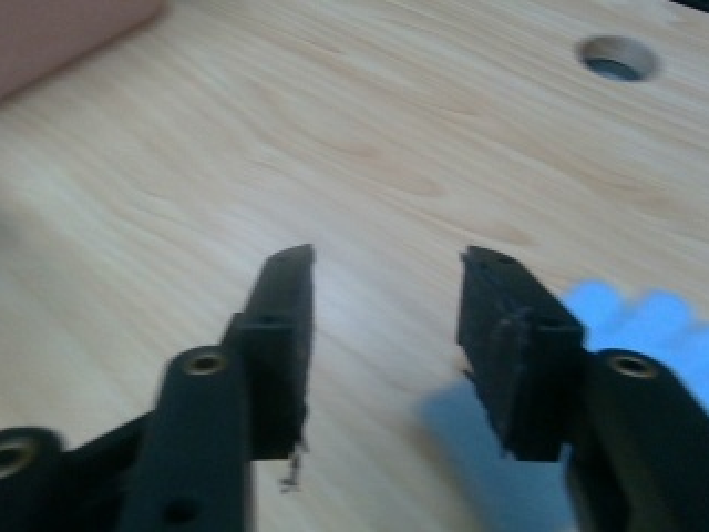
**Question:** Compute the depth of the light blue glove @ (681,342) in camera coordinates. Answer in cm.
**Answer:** The estimated depth of the light blue glove @ (681,342) from the camera is 19.2 cm.

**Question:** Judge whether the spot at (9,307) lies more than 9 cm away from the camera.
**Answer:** yes

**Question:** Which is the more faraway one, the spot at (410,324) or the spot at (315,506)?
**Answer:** Out of the spot at (410,324) and the spot at (315,506), the one further from the camera is the spot at (410,324).

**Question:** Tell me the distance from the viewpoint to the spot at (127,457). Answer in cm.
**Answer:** In this image, the depth of the spot at (127,457) is roughly 6.4 cm.

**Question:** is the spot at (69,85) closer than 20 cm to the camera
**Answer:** no

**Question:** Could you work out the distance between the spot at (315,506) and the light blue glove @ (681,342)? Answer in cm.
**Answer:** The straight-line distance between the spot at (315,506) and the light blue glove @ (681,342) is 15.4 cm.

